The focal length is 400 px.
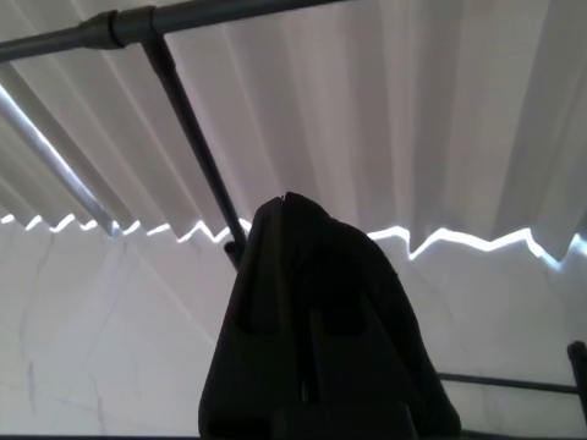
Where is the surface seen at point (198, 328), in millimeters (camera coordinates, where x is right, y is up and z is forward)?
(-345, -393, 1408)

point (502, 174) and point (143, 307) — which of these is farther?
point (143, 307)

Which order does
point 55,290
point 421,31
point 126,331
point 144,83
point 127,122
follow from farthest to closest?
point 55,290, point 126,331, point 127,122, point 144,83, point 421,31

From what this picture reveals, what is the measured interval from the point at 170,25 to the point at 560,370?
128.9 cm

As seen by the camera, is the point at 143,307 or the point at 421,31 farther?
the point at 143,307

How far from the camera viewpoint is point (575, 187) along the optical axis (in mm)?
1136

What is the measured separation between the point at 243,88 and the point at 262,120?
113 millimetres

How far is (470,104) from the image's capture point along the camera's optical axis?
3.339 feet

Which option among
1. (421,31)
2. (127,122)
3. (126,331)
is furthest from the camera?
(126,331)

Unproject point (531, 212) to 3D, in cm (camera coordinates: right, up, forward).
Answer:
(71.2, 2.4, 127.5)

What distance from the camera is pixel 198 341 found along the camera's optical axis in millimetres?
1377

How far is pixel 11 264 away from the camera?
1773 mm

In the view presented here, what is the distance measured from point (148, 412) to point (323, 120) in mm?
1077

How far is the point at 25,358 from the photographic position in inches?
57.35

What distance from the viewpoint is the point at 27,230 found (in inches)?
74.31

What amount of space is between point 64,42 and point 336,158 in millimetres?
938

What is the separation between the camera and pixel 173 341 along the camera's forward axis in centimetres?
139.4

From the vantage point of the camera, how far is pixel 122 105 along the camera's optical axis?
3.850ft

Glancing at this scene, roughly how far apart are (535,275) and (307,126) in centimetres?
84.8

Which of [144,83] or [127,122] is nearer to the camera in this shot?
[144,83]

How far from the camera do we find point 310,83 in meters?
1.04

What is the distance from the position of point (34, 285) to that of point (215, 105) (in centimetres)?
125.9

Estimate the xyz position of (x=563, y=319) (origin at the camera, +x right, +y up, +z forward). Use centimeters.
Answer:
(76.9, -28.7, 122.0)
